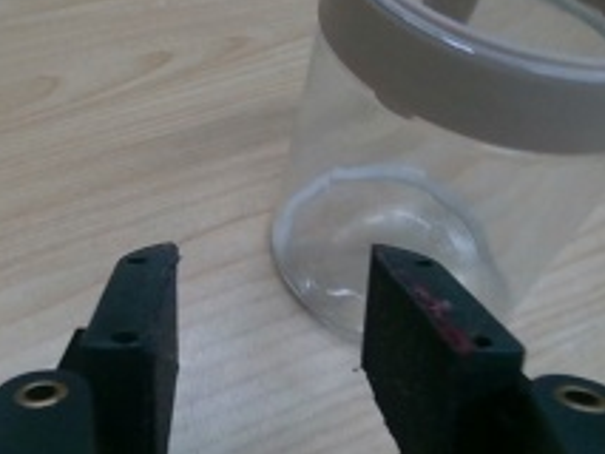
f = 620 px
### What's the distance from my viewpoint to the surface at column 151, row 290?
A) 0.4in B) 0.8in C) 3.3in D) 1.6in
C)

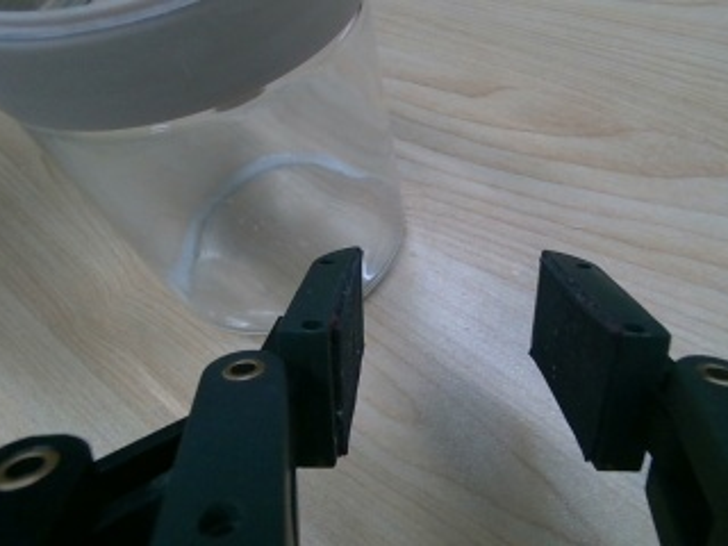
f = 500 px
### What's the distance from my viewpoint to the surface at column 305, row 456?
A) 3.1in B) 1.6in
A)

